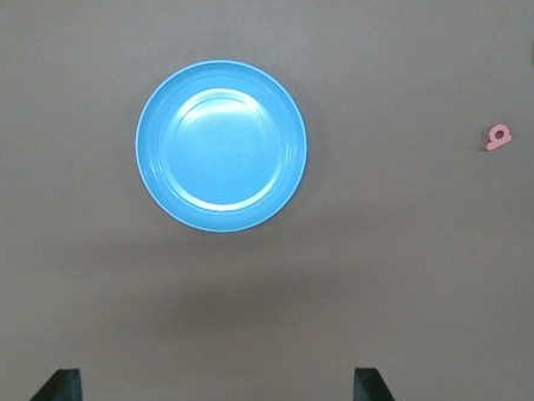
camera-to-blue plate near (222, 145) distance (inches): 21.5
